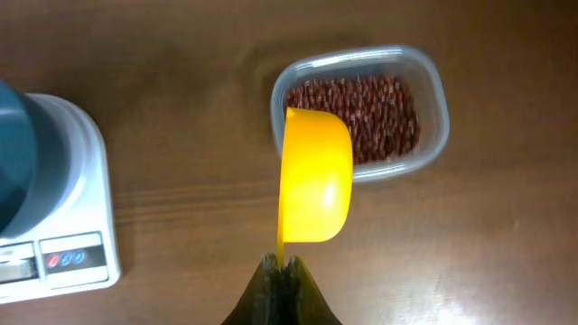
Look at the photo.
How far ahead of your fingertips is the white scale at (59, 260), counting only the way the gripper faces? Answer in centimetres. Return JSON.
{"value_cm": 16.8}

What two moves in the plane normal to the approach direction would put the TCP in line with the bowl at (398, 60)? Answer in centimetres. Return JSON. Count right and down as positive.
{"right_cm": 10.7, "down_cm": -4.4}

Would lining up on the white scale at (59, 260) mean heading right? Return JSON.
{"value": false}

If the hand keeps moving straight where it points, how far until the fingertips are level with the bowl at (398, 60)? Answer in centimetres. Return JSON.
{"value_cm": 22.6}

